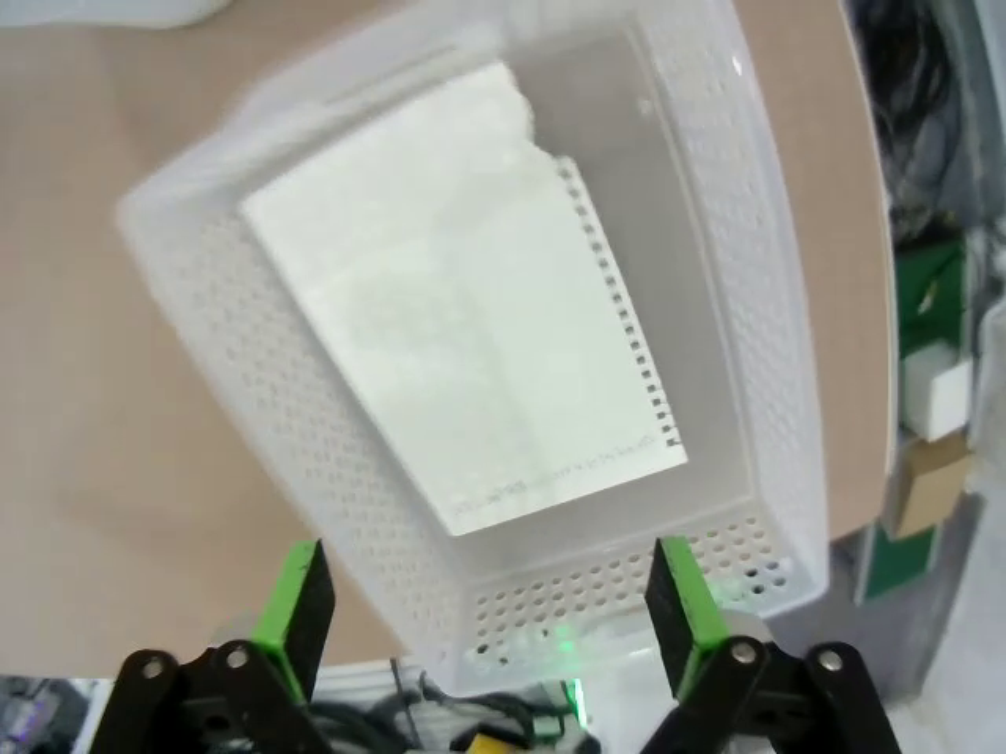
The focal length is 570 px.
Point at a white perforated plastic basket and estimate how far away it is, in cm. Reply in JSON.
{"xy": [640, 90], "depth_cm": 21.0}
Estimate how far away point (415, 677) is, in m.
0.618
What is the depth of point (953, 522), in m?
1.397
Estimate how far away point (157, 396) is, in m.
0.283
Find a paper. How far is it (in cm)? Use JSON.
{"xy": [437, 250], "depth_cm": 24.7}
